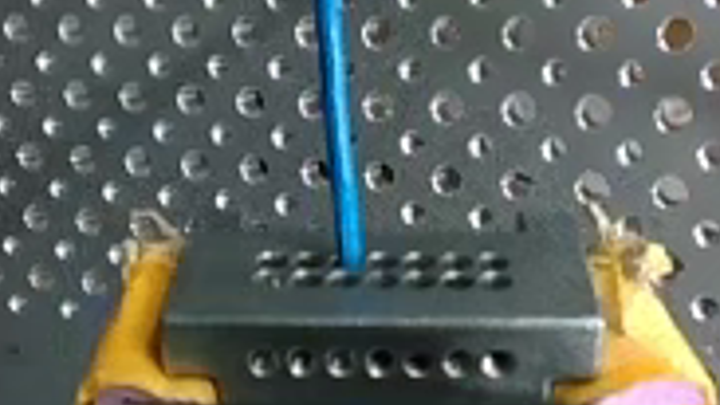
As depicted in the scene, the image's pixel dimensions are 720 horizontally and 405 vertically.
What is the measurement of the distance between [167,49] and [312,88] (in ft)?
0.16

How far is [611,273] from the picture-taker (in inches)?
5.04

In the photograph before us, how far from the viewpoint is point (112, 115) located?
0.36 metres

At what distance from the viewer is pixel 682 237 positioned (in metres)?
0.30

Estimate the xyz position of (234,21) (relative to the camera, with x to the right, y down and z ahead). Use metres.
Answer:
(-0.036, -0.052, 0.338)

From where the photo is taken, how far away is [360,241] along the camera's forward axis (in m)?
0.12

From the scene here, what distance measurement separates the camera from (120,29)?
0.35 m

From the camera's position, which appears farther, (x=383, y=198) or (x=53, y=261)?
(x=53, y=261)

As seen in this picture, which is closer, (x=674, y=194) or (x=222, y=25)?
(x=674, y=194)

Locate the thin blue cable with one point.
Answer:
[336,25]

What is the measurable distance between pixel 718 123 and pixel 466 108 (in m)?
0.07

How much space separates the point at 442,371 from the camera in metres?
0.12

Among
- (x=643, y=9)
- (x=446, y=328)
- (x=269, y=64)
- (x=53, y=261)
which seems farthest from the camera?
(x=53, y=261)

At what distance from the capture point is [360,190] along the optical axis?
13.16 inches

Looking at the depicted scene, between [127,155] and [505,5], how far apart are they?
0.13m

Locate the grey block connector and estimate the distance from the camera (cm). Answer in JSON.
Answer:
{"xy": [375, 300], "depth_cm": 11.7}

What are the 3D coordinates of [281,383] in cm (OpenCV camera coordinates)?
(-0.8, 1.8, 11.7)

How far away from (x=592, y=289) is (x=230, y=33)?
23.6 centimetres

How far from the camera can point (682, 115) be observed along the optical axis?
298 millimetres
